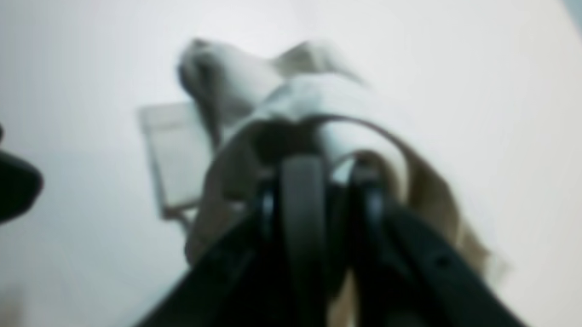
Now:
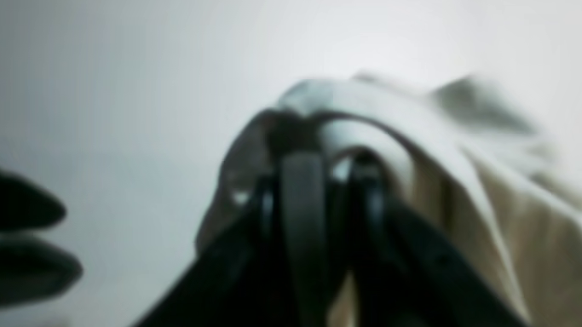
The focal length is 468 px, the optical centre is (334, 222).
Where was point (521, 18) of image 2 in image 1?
out of view
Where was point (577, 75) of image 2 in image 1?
[387, 23]
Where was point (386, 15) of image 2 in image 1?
out of view
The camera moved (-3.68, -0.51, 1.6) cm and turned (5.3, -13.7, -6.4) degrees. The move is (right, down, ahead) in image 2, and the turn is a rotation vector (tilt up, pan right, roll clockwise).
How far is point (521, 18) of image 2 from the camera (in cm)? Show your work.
In image 1: out of view, so can't triangulate
Estimated depth ≈ 36.0 cm
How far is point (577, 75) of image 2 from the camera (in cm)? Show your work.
In image 1: (387, 23)
Lens distortion: small
With the camera's turn undone = (387, 23) rotated by (-5.3, 13.7, 6.4) degrees = (522, 75)
Parallax in x = 522 − 577 = -55 px
Pixels from centre = 522 − 334 = 188 px
Depth = (focal length × move right − pixels from centre × move ahead) / parallax = (468 × (-3.68) − 188 × 1.6) / (-55) = (-1722.24 − 300.8) / (-55) = -2023.04 / (-55) = 36.8 cm
